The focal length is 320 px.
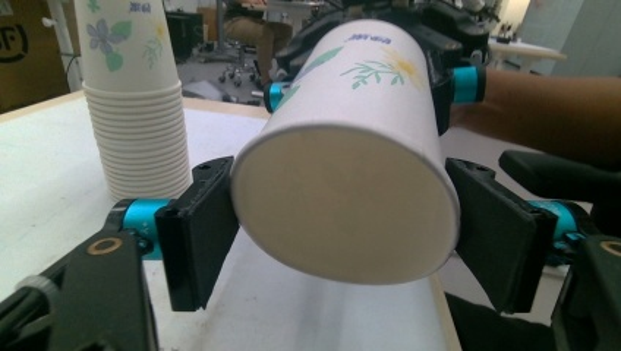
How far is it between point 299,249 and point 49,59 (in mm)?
2692

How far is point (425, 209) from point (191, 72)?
11.654 feet

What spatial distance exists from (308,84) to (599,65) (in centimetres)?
343.1

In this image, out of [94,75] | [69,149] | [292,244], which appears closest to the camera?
[292,244]

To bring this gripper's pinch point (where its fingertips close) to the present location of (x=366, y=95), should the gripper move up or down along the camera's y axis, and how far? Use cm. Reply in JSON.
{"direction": "up", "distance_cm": 3.0}

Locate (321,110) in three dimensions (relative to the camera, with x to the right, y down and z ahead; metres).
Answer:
(0.003, -0.015, 0.074)

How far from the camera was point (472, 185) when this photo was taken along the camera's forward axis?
89 mm

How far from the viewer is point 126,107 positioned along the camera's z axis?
0.784 ft

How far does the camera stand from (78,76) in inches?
73.47

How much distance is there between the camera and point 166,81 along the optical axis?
25.1cm

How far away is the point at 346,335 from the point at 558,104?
0.898ft

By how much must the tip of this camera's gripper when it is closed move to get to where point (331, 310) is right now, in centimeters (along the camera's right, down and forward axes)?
(0.4, 8.0, 9.2)

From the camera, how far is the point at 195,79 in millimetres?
3065

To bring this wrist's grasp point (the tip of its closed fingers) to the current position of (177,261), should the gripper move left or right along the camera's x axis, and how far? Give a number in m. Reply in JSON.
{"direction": "left", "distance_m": 0.041}

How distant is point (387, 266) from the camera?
0.11 metres

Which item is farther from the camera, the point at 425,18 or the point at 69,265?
the point at 425,18

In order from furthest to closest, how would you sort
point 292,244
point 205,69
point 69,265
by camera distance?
point 205,69 → point 292,244 → point 69,265

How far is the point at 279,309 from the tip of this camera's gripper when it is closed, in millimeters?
122

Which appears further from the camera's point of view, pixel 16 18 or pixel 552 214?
pixel 16 18

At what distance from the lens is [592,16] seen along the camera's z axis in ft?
7.97

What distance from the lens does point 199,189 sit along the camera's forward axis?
8.3 centimetres

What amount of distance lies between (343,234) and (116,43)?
0.733 ft

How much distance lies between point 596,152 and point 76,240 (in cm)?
46.0

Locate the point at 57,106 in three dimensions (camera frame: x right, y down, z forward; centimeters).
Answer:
(-38.5, -10.6, 48.0)

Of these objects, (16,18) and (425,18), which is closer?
(425,18)

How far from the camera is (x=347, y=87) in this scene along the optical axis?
0.268ft

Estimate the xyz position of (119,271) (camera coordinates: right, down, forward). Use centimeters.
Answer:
(-3.7, 1.8, 6.0)
